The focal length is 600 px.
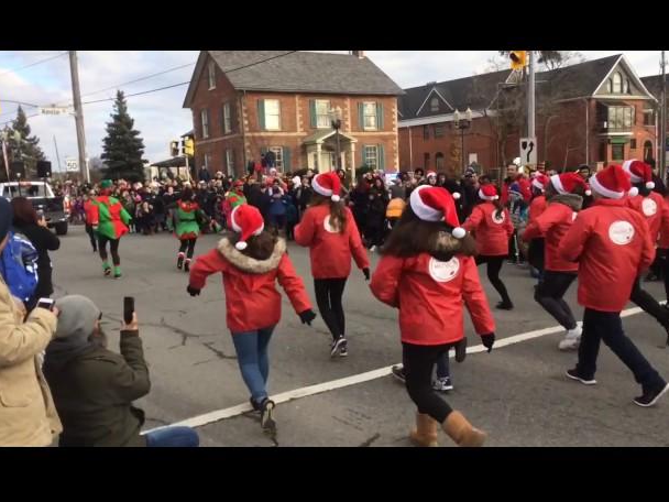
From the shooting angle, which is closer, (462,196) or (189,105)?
(462,196)

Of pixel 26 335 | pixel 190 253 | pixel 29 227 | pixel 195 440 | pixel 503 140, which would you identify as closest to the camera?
pixel 26 335

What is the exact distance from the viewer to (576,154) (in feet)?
159

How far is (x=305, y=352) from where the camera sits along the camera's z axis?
252 inches

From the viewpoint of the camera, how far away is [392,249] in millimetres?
3883

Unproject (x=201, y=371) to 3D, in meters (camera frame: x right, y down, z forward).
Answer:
(-1.31, 1.19, 5.90)

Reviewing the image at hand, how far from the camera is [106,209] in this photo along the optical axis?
36.6 feet

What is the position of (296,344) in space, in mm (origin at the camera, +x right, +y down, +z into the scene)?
(-426, 1043, 6728)

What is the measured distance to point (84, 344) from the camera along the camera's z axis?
2.77 m

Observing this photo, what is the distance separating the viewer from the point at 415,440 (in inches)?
164

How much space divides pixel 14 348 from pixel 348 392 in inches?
130

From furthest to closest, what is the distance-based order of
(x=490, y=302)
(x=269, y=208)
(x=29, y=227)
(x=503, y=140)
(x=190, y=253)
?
1. (x=503, y=140)
2. (x=269, y=208)
3. (x=190, y=253)
4. (x=490, y=302)
5. (x=29, y=227)

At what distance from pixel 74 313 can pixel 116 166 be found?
52.3 m

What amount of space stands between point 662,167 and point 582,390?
2070cm

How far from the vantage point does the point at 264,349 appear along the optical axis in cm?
479

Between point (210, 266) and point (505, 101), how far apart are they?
41.6 meters

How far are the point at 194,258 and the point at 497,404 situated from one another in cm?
1068

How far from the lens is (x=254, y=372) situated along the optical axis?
180 inches

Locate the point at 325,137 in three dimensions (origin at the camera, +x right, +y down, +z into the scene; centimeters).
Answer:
(-60, -731, 3844)

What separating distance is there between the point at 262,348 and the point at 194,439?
4.86 ft

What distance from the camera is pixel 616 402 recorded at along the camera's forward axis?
4802 mm

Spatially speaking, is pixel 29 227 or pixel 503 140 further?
pixel 503 140
